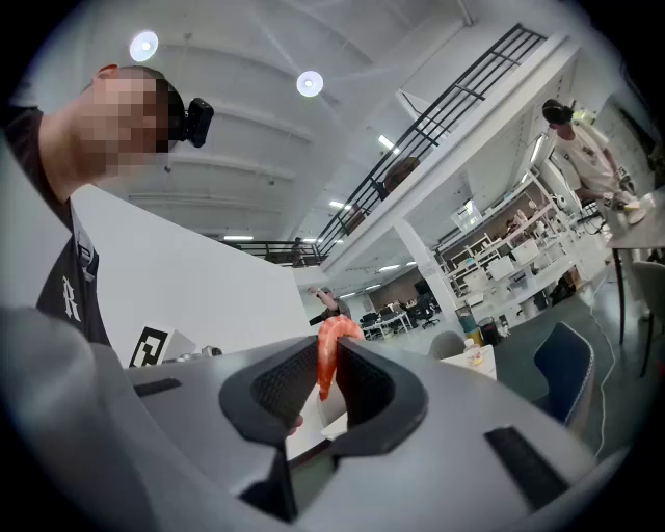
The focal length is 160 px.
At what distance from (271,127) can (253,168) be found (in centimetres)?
132.9

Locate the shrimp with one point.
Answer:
[327, 358]

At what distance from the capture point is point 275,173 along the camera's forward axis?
4.41 metres

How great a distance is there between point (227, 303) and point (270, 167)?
4.54 m

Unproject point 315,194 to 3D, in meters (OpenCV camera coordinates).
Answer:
(-0.533, -2.437, 5.297)

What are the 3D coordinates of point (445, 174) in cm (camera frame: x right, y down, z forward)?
(171.0, -133.0, 183.8)

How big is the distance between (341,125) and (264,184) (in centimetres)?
296.9

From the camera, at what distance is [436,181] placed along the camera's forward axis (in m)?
1.96

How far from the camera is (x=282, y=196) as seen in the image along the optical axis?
17.483 ft

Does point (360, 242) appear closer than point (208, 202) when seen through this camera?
Yes

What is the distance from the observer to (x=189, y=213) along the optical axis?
14.086ft

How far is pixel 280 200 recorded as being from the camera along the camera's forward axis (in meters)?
5.42

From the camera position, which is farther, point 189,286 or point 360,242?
point 360,242

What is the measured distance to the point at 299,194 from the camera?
5450 millimetres

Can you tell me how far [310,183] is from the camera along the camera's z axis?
201.27 inches

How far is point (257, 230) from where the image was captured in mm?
6343

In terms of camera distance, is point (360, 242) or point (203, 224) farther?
point (203, 224)

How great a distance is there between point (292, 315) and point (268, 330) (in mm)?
323
